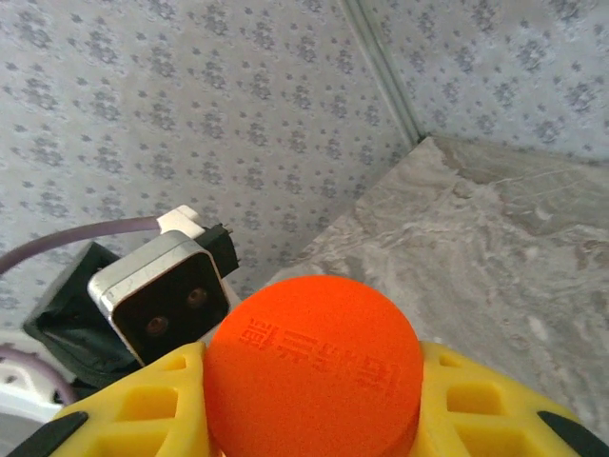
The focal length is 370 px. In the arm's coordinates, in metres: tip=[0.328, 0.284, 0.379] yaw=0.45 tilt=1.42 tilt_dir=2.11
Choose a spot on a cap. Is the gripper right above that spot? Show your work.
Cap: pixel (314, 367)
Where the gripper would land: (310, 369)
Error right in the picture ~ 0.007 m
Error up in the picture ~ -0.008 m
Picture right, in the arm's axes = (cos(yaw), sin(yaw)) = (cos(0.45), sin(0.45)) = (0.900, 0.435)
Picture up, in the arm's axes = (-sin(yaw), cos(yaw)) = (-0.435, 0.900)
Move = error right * picture right + error up * picture up = 0.007 * (0.900, 0.435) + (-0.008) * (-0.435, 0.900) = (0.010, -0.004) m
Goal = tip + move = (0.328, 0.284) + (0.010, -0.004) = (0.338, 0.280) m
Length of the move = sqrt(0.010**2 + (-0.004)**2) = 0.011 m
Lined up (within 0.02 m)? 0.011 < 0.02, so yes
